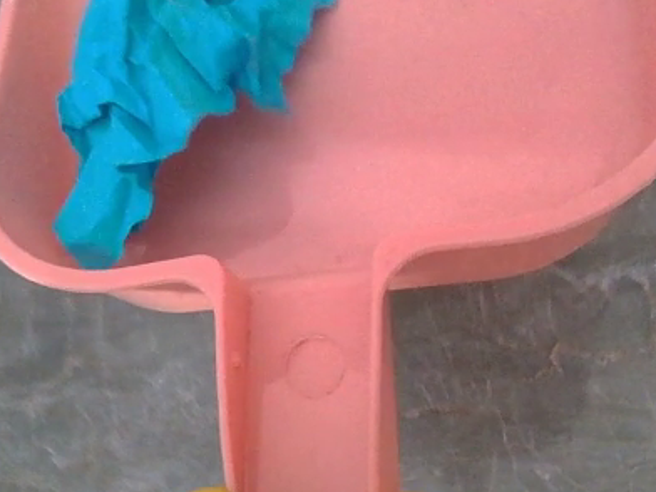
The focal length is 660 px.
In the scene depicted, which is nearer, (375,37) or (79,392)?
(375,37)

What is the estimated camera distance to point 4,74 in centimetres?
13.9

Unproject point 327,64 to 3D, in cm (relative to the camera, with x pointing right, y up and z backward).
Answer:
(0.0, 4.1, -15.0)

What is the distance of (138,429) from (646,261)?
0.626ft

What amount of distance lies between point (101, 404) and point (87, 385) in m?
0.01

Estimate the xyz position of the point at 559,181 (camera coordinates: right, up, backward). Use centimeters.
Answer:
(4.7, 1.3, -13.2)

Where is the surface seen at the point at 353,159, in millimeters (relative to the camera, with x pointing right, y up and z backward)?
(6, 18, -143)

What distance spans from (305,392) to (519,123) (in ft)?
0.25

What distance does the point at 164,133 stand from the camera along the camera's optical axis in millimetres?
131

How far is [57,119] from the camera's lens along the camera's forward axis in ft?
0.49

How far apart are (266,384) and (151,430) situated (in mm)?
162

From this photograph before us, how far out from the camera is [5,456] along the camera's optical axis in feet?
0.84

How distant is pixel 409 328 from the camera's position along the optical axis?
0.755 feet

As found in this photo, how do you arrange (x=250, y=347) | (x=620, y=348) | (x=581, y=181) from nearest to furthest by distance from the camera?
1. (x=250, y=347)
2. (x=581, y=181)
3. (x=620, y=348)

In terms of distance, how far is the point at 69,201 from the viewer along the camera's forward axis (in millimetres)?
133

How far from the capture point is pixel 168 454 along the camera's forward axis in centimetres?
23.6

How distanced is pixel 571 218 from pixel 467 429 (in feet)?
0.44

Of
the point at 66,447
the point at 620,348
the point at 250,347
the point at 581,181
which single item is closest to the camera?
the point at 250,347

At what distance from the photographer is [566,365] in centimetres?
21.0

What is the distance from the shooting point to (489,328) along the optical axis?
8.74 inches

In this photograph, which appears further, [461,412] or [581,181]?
[461,412]

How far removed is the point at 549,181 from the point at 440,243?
4.7cm
